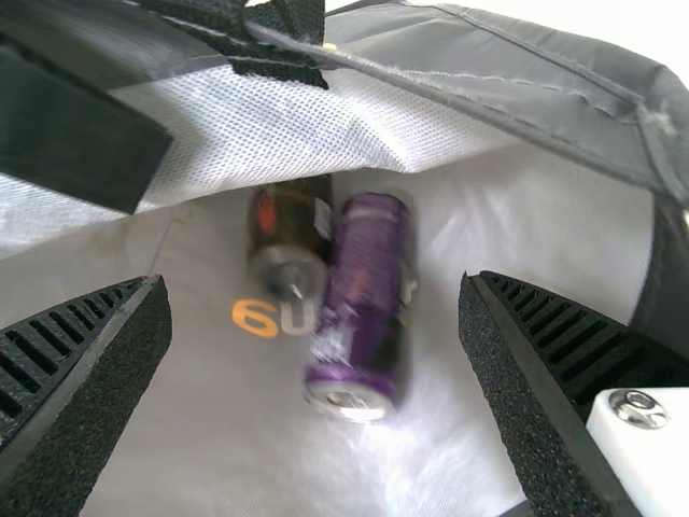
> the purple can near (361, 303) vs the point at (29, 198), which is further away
The purple can near (361, 303).
